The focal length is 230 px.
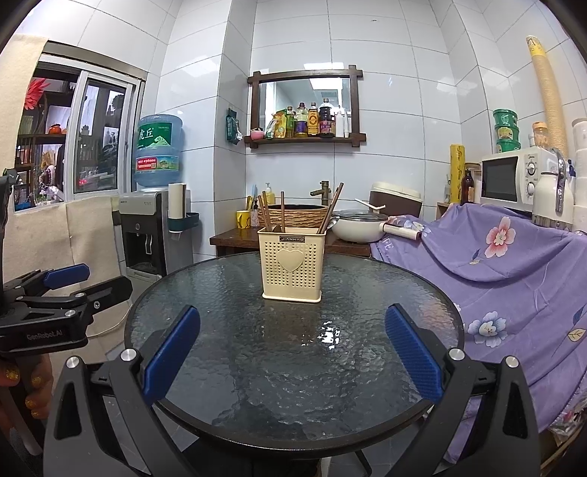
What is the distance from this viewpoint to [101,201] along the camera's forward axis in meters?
0.882

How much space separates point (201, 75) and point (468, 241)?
1.620m

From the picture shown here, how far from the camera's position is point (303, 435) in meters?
0.183

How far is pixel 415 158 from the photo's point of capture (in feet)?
4.115

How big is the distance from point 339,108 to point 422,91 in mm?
613

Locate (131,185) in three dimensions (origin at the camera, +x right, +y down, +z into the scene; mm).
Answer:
(-962, -317, 1097)

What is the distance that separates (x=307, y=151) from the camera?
1.397 metres

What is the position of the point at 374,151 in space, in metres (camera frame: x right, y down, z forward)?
(0.503, -0.542, 1.308)

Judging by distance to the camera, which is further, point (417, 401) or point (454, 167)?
point (454, 167)

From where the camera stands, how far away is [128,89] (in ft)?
2.898

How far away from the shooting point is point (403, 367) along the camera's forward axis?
11.01 inches

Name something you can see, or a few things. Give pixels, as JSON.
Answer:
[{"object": "purple floral cloth", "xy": [517, 267]}, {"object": "white microwave", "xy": [513, 178]}]

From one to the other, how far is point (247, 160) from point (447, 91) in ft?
4.971

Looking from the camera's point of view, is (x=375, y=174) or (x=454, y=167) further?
(x=375, y=174)

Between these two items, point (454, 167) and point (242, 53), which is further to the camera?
point (242, 53)

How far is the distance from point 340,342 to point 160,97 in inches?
64.38

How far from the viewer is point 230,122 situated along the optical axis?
1.168 metres

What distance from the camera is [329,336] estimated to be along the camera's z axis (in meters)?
0.378
